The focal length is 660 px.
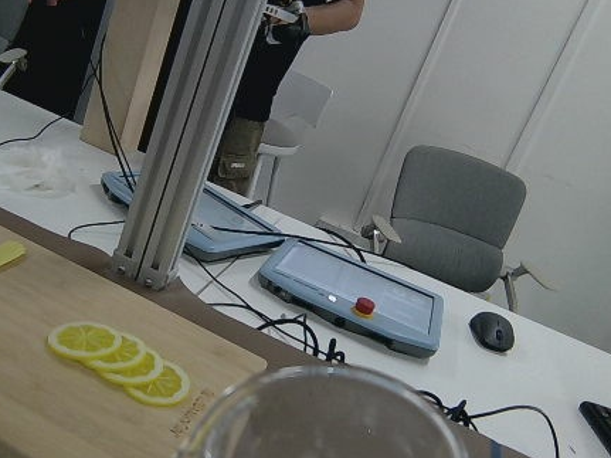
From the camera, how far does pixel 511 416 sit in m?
0.95

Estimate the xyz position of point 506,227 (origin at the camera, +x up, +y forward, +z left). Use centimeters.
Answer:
(0.6, 220.0, -65.7)

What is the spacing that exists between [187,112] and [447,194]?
5.301 ft

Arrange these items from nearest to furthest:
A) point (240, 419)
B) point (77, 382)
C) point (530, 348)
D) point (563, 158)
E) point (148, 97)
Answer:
point (240, 419)
point (77, 382)
point (530, 348)
point (148, 97)
point (563, 158)

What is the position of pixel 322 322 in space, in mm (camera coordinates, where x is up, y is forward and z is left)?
(-141, 996, -25)

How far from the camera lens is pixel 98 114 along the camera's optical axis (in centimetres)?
133.9

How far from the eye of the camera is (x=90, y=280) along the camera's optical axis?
63.3 cm

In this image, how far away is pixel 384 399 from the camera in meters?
0.22

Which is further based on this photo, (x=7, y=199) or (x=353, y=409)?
(x=7, y=199)

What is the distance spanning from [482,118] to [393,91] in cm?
33.8

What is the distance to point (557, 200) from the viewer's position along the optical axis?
246.2cm

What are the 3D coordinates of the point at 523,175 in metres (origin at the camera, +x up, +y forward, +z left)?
(0.199, 2.458, -0.797)

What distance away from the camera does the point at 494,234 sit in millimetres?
2202

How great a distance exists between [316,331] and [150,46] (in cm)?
70.3

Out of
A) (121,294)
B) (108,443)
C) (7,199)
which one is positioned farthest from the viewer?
(7,199)

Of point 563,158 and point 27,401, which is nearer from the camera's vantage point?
point 27,401

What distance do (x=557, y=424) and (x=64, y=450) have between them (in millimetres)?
767

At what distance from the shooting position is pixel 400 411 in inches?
8.74

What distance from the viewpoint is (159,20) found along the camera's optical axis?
1.29 metres

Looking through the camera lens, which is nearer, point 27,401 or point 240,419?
point 240,419

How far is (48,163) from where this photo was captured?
1.09 meters

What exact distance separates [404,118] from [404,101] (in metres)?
0.06

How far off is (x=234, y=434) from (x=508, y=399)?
2.826 ft
